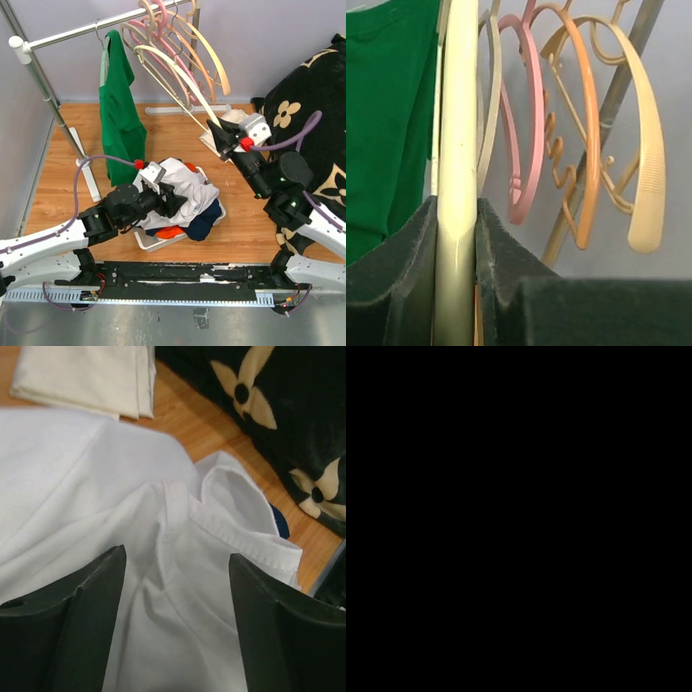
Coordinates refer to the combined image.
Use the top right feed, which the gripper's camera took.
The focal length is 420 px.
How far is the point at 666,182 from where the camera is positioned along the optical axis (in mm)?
656

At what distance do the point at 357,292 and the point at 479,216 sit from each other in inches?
2.26

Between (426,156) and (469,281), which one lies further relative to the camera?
(426,156)

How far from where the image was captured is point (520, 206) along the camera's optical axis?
316 millimetres

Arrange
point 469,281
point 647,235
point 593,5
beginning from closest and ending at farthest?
1. point 469,281
2. point 647,235
3. point 593,5

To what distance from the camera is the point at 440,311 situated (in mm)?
106

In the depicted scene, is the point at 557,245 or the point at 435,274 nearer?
the point at 435,274

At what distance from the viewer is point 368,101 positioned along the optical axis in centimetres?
45.3

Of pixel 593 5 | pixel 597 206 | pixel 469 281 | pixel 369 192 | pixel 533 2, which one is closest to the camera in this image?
pixel 469 281

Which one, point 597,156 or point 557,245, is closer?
point 597,156

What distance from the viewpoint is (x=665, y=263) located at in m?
0.70

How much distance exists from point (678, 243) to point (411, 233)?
0.65 meters

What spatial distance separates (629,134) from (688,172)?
0.322 ft

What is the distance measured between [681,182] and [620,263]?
7.34 inches

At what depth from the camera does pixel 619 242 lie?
73.1 centimetres

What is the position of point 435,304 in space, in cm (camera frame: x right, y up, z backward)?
(-2.2, -3.4, -10.8)

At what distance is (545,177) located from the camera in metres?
0.74

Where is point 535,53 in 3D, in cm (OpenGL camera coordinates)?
(1.5, 11.1, -38.4)

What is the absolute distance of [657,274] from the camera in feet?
2.36

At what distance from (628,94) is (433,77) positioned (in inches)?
11.43

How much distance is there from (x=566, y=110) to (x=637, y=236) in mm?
384

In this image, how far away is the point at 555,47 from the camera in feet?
2.00

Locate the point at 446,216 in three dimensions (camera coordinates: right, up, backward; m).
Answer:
(-0.021, -0.012, -0.118)
